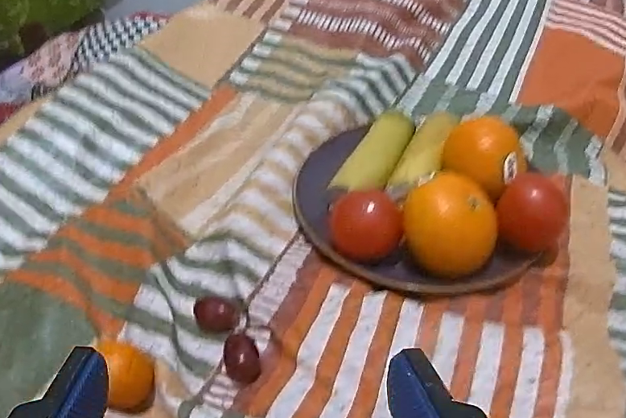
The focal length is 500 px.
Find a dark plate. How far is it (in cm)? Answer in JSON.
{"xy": [400, 273], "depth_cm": 29.4}
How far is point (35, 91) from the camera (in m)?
0.947
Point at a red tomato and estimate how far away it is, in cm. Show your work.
Position in the image: (364, 219)
Edge pixels: (329, 230), (402, 222)
Apparent span = sqrt((402 - 329)**2 + (230 - 222)**2) = 73 px
Physical span ~ 4.6 cm
Depth = focal length * physical span / apparent span = 500 * 4.6 / 73 = 31.5 cm
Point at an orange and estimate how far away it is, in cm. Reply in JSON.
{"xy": [449, 215], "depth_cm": 27.1}
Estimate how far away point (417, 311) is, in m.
0.268
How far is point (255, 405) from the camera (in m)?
0.241
